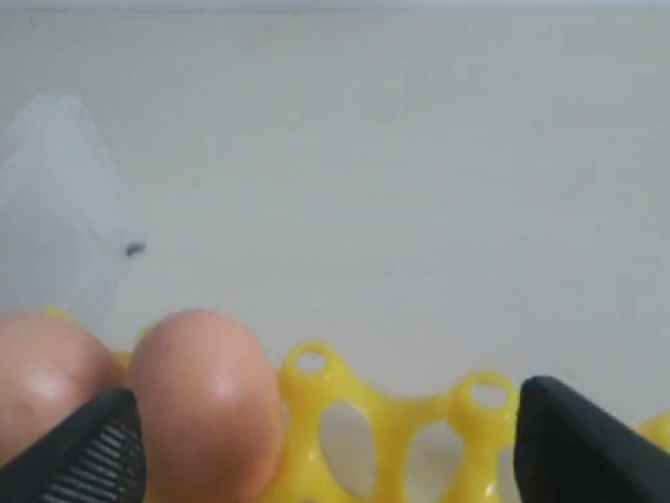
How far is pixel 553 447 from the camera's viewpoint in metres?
0.096

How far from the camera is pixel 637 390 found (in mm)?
219

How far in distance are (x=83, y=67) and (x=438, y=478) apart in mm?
367

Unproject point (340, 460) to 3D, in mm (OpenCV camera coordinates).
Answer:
(2, 67, 210)

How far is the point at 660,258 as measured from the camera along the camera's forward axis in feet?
0.832

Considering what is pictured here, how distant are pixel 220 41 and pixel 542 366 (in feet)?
0.894

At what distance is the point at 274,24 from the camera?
397 millimetres

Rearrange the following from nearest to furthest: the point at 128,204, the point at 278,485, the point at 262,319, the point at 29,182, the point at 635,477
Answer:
the point at 635,477 < the point at 278,485 < the point at 29,182 < the point at 262,319 < the point at 128,204

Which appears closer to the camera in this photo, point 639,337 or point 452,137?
point 639,337

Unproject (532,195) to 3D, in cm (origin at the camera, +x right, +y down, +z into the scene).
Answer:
(8.5, -2.4, 28.2)

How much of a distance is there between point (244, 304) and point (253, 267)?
0.062 ft

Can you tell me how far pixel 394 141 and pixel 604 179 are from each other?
0.312ft

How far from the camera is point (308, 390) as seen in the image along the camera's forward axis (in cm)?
18.3

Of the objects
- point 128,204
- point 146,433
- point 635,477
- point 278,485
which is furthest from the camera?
point 128,204

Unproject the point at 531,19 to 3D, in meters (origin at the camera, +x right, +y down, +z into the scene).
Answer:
(0.110, -0.130, 0.369)

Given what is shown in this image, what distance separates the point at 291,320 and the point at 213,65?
19.0cm

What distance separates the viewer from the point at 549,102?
0.321m

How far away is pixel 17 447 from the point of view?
170 millimetres

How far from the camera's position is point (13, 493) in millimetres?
78

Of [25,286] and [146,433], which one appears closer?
[146,433]

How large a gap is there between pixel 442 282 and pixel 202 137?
152 mm

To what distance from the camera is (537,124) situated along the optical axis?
311mm

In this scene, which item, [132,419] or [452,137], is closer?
[132,419]
